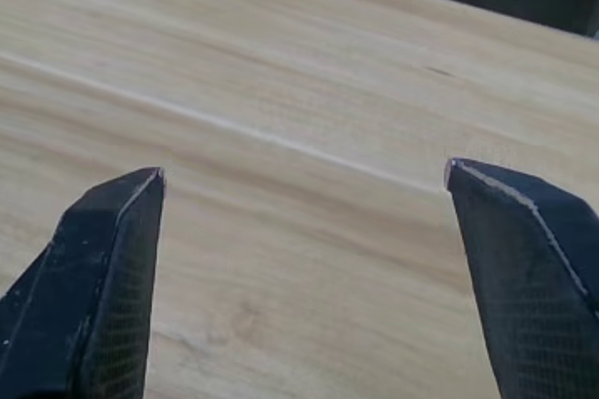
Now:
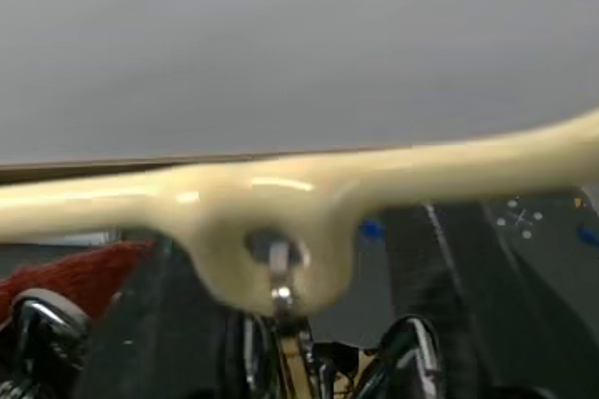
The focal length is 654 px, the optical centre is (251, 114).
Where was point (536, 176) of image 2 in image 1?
moved
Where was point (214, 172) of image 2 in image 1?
moved
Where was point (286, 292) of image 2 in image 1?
moved
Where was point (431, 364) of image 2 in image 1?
on the gripper
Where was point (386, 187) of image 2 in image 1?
moved
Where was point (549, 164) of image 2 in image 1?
moved
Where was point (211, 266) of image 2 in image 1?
moved
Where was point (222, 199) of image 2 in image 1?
moved
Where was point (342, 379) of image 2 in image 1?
on the gripper
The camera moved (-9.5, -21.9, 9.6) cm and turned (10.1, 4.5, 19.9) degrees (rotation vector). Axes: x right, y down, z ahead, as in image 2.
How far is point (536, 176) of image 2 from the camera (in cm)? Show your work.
In image 1: it moved, so can't triangulate
Estimated depth: about 7.0 cm
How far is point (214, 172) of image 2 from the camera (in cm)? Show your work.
In image 1: it moved, so can't triangulate
Estimated depth: about 6.7 cm
